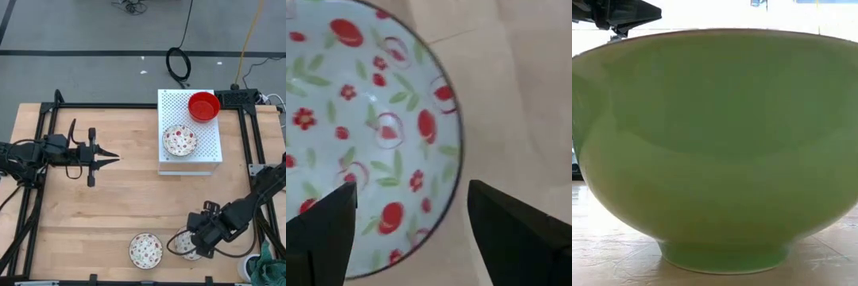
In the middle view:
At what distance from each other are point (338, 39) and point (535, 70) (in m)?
0.10

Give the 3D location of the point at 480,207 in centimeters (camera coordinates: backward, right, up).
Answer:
(-9.5, 1.6, -2.2)

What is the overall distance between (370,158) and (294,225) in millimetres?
94

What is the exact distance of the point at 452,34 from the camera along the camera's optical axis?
0.15 metres

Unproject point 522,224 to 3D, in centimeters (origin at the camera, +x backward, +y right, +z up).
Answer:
(-7.3, 2.3, -2.0)

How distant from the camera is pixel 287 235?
0.06 meters

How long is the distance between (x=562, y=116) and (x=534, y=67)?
1.19 inches

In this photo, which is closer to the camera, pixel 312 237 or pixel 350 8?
pixel 312 237

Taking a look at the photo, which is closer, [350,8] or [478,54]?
[350,8]

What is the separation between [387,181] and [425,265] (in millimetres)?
59

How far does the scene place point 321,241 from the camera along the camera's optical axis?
0.06 m

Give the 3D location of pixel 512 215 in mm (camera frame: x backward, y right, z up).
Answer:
(-77, 22, -19)

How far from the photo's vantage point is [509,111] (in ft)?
0.52

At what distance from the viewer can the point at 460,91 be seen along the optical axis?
155mm

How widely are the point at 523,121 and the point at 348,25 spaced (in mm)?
103

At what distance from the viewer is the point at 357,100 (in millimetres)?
151

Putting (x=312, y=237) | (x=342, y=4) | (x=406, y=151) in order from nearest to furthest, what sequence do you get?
(x=312, y=237)
(x=342, y=4)
(x=406, y=151)

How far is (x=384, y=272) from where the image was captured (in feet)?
0.55

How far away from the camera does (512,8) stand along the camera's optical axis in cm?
15.1

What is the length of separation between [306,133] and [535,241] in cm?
12.9

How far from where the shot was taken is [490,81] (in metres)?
0.15

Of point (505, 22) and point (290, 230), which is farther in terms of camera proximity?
point (505, 22)

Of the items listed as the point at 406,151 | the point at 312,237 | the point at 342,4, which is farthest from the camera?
the point at 406,151
